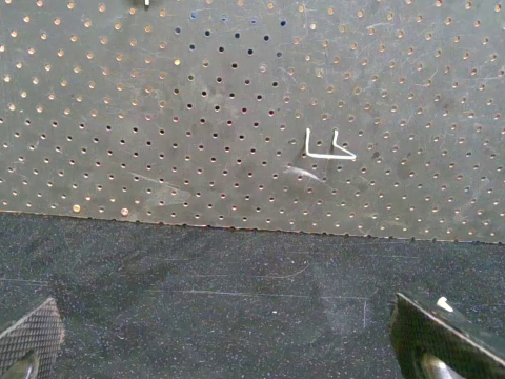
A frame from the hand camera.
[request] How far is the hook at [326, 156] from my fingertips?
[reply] ~10.9 inches
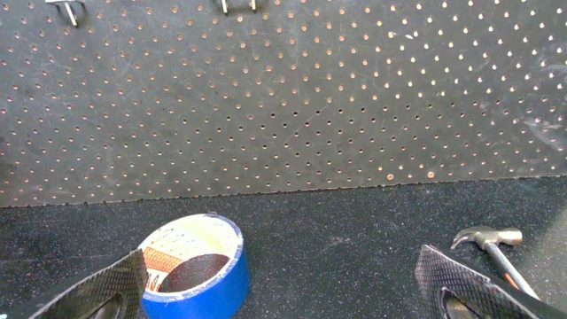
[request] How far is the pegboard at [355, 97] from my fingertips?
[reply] ~10.1 inches
